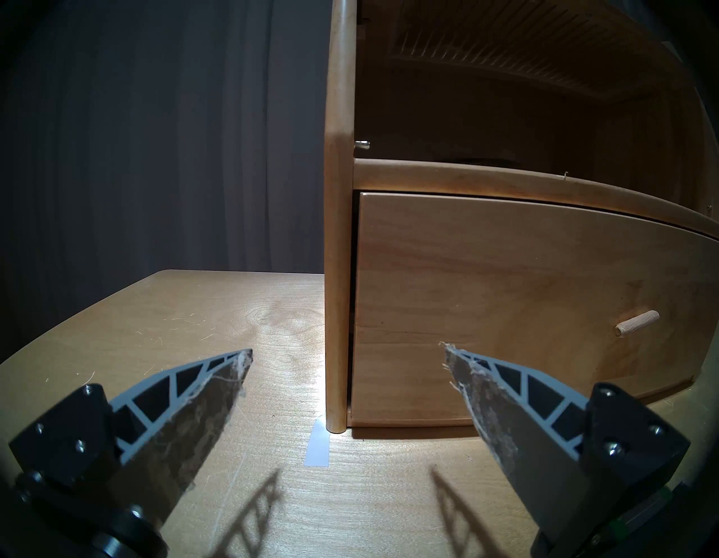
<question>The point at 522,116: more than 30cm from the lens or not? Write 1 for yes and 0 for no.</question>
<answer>1</answer>
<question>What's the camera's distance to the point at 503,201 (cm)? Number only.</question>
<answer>12.7</answer>
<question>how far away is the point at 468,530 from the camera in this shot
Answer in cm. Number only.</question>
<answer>11.2</answer>
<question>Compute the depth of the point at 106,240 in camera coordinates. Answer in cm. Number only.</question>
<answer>92.1</answer>
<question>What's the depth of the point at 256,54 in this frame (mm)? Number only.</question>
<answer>809</answer>
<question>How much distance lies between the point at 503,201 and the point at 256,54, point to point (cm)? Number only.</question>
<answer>106.9</answer>
